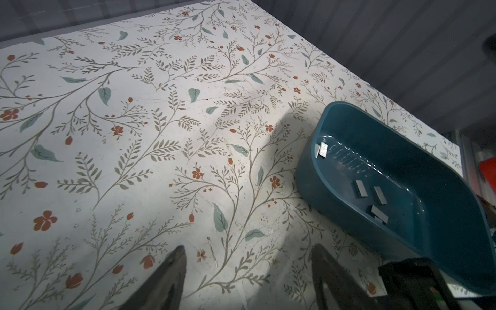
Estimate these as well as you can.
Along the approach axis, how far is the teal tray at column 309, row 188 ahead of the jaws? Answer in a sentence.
Only counting the approach direction, the teal tray at column 309, row 188 is forward of the fingertip plane by 114 millimeters.

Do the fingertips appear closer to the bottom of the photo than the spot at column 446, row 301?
No.

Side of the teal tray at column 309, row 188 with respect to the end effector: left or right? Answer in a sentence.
In the photo, the teal tray at column 309, row 188 is found to the right of the gripper.

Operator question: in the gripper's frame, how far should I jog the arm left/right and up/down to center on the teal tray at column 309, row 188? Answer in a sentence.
The in-plane displacement from the gripper axis to the teal tray at column 309, row 188 amounts to 77 millimeters right and 44 millimeters down.

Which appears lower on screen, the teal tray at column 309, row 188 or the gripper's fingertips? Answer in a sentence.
In the shot, the gripper's fingertips appear lower than the teal tray at column 309, row 188.

